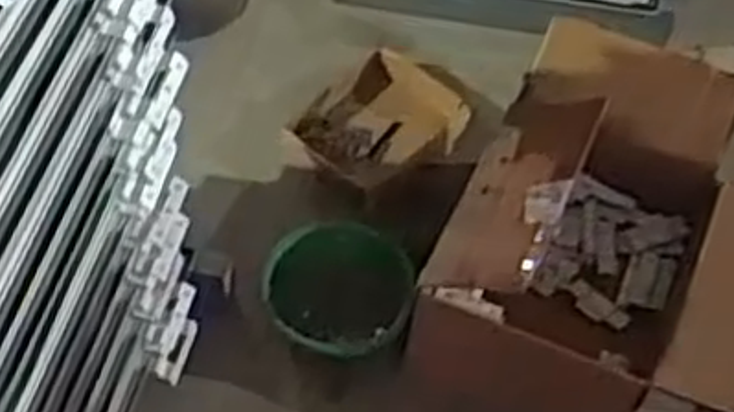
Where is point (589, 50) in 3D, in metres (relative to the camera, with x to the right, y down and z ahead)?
(0.342, -0.240, 1.855)

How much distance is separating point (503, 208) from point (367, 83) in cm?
46.8

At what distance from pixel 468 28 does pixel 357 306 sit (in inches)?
27.16

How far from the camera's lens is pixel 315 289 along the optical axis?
5.568 ft

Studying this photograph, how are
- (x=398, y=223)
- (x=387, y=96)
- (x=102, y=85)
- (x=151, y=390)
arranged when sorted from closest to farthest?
(x=102, y=85)
(x=151, y=390)
(x=398, y=223)
(x=387, y=96)

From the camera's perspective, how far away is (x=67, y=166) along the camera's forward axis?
1175 mm

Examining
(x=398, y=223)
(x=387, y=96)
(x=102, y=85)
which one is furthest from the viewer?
(x=387, y=96)

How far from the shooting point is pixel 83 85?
1124 millimetres

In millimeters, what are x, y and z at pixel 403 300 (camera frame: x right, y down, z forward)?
(52, 137, 1716)

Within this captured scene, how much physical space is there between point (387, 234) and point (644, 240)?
408 millimetres

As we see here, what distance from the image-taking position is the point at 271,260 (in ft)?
5.562

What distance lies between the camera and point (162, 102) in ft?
3.946

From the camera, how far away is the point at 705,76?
1.809m

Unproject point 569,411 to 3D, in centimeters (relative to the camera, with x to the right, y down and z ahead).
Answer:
(28.1, 28.7, 168.7)

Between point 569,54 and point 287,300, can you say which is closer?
point 287,300

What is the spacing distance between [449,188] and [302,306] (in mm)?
321

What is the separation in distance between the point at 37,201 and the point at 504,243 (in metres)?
0.686

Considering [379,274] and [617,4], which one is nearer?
[379,274]

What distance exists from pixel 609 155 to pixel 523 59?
0.461m

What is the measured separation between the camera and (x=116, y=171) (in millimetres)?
1272

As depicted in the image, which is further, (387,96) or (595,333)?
(387,96)

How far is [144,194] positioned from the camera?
51.28 inches

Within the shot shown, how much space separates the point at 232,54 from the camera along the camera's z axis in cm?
206.8
